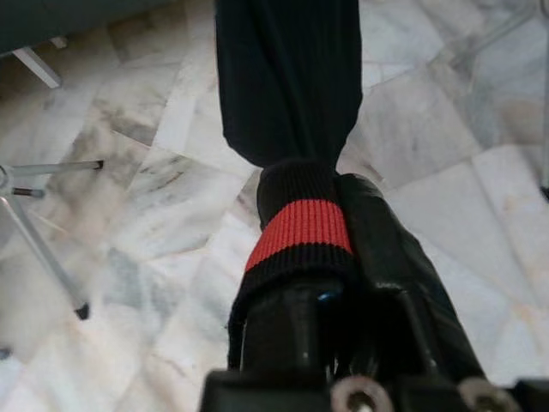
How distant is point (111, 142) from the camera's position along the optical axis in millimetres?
1052

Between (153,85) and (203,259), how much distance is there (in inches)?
25.63

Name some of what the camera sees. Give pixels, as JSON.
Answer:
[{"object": "red band", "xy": [300, 225]}]

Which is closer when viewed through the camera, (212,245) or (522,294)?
(522,294)

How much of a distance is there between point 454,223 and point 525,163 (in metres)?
0.213

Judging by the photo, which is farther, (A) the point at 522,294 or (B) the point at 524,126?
(B) the point at 524,126

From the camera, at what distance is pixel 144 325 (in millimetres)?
769

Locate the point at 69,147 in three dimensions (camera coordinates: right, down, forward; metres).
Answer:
(-0.653, -0.174, 1.091)

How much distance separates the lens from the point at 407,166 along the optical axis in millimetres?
796

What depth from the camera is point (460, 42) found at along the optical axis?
0.916 metres

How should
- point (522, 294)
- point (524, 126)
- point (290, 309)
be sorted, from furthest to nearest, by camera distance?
point (524, 126) → point (522, 294) → point (290, 309)

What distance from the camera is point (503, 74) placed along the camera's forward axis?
2.777 ft

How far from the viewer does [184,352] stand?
722 mm

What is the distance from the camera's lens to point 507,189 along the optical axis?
0.721m

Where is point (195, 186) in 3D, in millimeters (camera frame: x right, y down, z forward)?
(-208, -40, 904)

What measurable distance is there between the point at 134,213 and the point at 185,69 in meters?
0.517

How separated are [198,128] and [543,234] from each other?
2.800 ft

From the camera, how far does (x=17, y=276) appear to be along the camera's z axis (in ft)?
2.974
